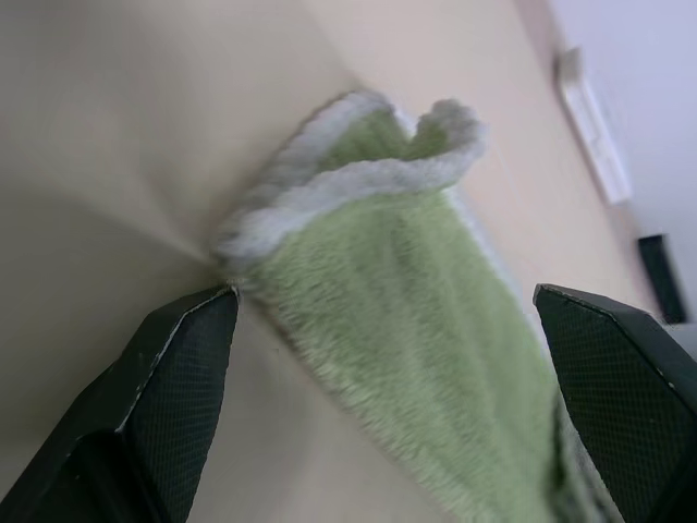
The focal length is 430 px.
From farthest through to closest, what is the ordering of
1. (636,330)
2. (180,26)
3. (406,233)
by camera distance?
(406,233) → (180,26) → (636,330)

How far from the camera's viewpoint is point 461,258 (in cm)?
16.6

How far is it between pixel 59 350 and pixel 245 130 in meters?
0.063

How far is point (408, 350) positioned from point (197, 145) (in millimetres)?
80

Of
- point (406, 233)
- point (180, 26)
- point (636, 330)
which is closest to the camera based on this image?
point (636, 330)

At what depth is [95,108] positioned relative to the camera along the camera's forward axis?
8.2 centimetres

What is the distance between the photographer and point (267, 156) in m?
0.107

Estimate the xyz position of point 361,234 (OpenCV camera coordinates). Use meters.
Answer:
(0.003, -0.008, 0.119)

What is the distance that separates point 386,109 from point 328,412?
0.101 m

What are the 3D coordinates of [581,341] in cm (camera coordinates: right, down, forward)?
(4.4, 1.5, 8.1)

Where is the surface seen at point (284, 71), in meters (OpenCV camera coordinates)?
(-0.018, -0.055, 0.122)

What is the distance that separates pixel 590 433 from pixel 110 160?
104 millimetres

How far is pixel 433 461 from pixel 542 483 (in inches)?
3.56

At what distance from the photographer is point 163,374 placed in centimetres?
6.3

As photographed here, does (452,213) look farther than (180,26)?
Yes

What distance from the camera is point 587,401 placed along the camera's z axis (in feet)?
0.257

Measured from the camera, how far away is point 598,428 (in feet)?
0.245

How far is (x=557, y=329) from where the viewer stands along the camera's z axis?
9.1cm

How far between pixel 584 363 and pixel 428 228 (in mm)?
79

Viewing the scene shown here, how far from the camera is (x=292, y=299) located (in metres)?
0.100

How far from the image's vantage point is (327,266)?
0.106 meters

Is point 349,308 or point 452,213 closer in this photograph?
point 349,308

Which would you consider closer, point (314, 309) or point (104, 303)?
point (104, 303)
